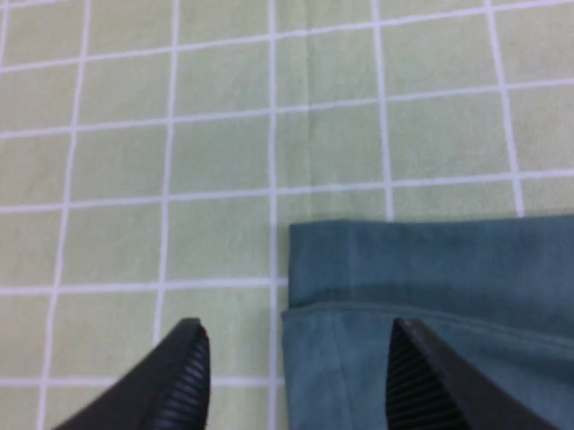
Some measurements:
Q: Estimate the distance from the camera to point (336, 125).
A) 5 in
B) 9 in
C) 3 in
A: B
Q: Which of the two, point (246, 378) or point (263, 36), is further from the camera?
A) point (263, 36)
B) point (246, 378)
A: A
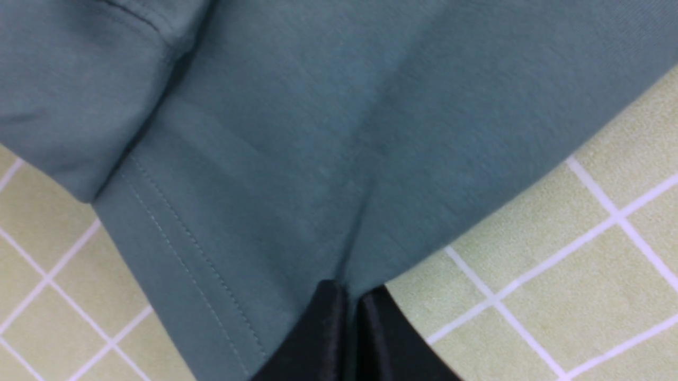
Q: Estimate the distance from the camera to point (486, 248).
A) 10 in
B) 6 in
C) 4 in
A: B
Q: Which of the two, point (212, 282) or point (42, 218), is further from the camera?
A) point (42, 218)
B) point (212, 282)
A: A
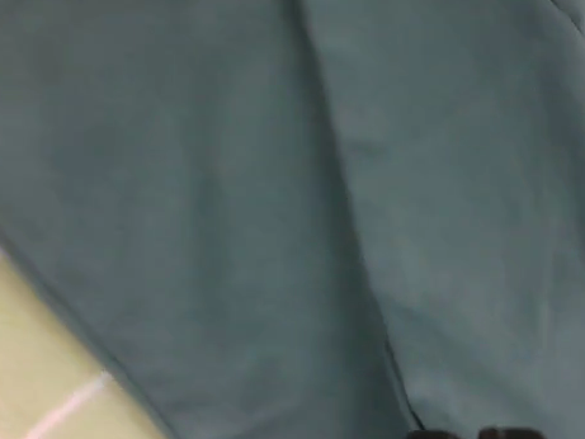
Q: Estimate the distance from the camera to point (234, 192).
A) 48 in
B) 12 in
C) 94 in
D) 24 in
A: B
